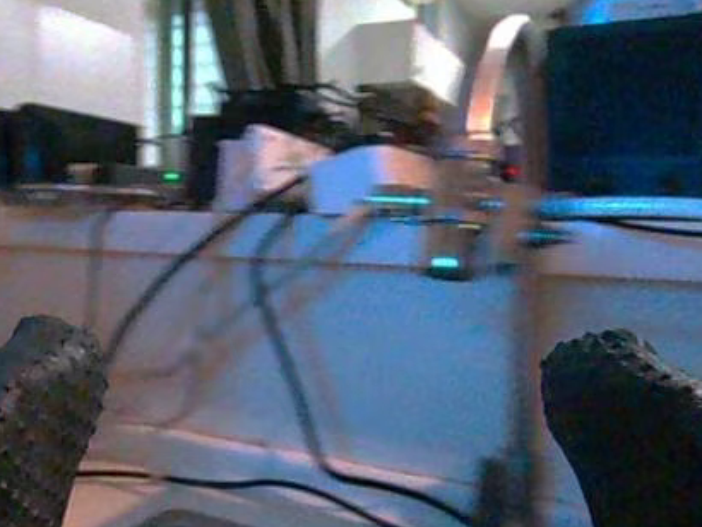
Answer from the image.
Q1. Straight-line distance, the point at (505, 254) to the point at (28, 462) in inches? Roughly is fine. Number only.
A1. 8

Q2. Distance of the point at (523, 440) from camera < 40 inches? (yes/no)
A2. Yes

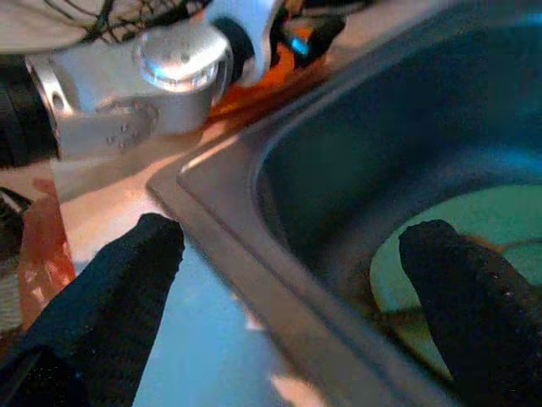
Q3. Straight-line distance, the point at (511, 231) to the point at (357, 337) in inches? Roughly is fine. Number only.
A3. 11

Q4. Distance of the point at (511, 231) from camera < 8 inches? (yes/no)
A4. No

